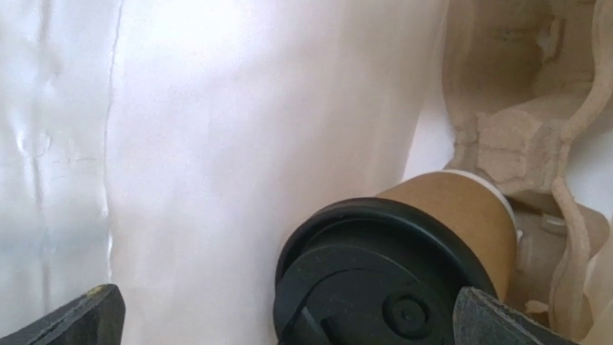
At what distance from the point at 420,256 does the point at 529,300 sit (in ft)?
0.294

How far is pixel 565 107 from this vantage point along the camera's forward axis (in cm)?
26.4

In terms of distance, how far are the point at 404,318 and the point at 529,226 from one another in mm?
95

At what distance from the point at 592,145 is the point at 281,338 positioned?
0.187 meters

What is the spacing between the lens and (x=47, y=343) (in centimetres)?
10.1

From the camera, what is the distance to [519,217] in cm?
26.4

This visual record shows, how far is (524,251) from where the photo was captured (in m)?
0.259

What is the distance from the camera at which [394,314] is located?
0.197 metres

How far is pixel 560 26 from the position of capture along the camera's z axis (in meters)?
0.297

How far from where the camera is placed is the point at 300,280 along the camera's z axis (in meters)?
0.213

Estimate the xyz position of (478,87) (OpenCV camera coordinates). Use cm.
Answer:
(8.7, -4.2, 30.7)

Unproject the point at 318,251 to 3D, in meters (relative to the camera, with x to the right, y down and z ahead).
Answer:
(0.004, 0.028, 0.206)

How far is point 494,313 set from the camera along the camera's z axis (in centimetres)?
12.3

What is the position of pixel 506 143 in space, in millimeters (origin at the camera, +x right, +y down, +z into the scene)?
(91, -12, 274)

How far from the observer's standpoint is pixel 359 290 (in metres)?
0.202
